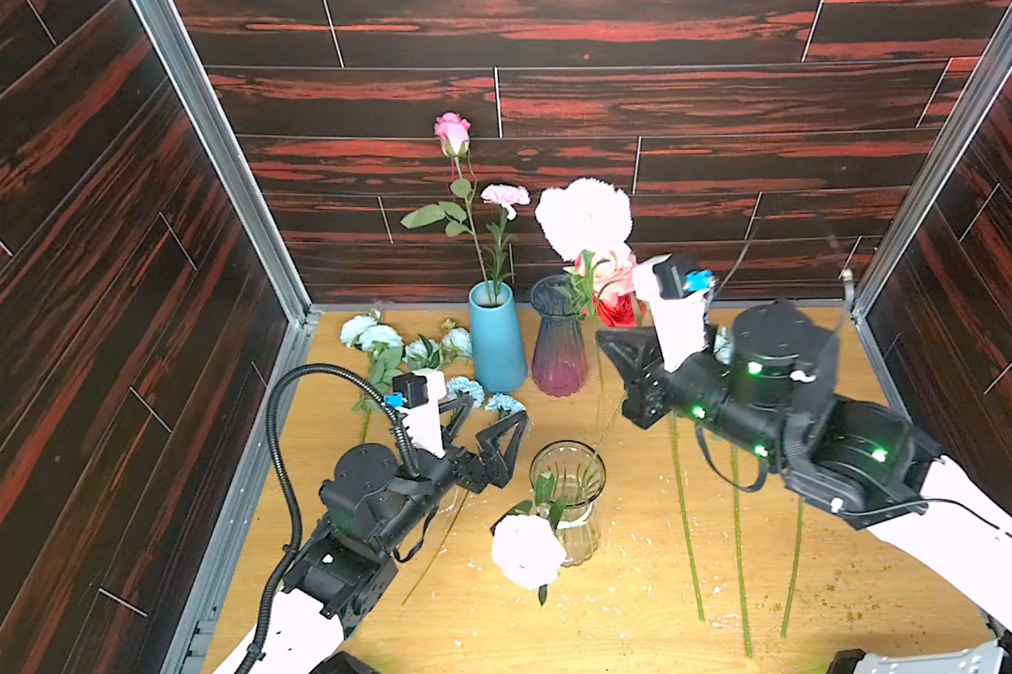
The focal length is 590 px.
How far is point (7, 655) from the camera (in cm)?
58.7
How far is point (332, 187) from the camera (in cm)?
102.0
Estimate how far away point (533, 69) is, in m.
0.86
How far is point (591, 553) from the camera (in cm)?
87.8
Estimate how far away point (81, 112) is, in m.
0.69
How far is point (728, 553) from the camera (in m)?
0.90
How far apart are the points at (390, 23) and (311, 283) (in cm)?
56.6
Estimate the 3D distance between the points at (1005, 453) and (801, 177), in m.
0.53
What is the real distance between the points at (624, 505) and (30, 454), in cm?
76.2
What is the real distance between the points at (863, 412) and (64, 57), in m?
0.91
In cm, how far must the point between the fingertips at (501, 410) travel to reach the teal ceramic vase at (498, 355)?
30.3
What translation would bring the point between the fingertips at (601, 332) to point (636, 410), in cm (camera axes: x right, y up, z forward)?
2.5, -7.1, -7.3
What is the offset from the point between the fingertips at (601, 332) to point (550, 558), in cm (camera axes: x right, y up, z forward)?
-5.0, -19.2, -9.4
